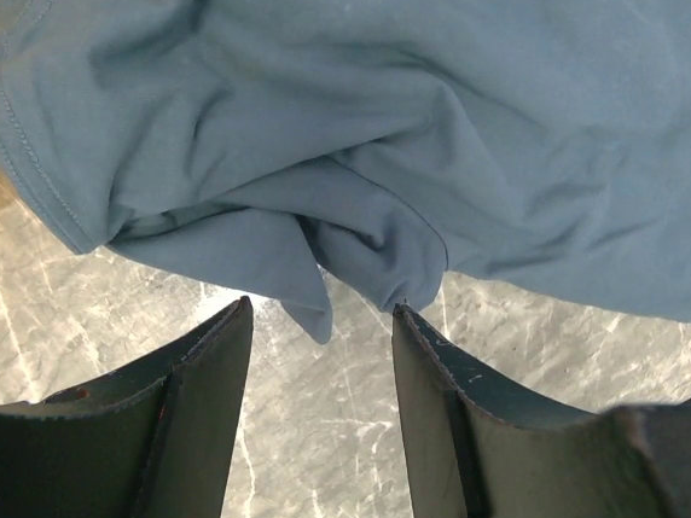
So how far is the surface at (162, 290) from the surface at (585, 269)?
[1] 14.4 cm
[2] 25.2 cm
2
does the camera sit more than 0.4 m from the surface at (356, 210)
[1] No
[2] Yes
1
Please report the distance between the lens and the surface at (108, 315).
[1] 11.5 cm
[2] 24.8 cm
2
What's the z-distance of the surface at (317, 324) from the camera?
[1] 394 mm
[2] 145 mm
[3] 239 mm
3
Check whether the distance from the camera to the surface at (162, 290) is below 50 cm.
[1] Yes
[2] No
1
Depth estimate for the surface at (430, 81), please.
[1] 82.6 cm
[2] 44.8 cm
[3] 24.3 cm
3
